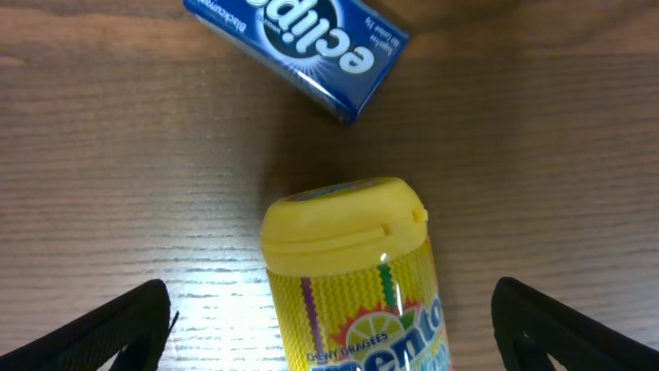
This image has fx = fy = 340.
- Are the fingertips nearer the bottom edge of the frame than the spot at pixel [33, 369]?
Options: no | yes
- no
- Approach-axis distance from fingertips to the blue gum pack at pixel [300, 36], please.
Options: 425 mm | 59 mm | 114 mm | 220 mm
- 59 mm
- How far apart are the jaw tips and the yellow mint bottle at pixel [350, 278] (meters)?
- 0.011 m
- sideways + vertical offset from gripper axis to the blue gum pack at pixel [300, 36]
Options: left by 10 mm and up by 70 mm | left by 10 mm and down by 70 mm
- left by 10 mm and up by 70 mm
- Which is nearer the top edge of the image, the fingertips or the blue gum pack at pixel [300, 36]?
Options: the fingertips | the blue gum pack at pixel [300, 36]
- the blue gum pack at pixel [300, 36]
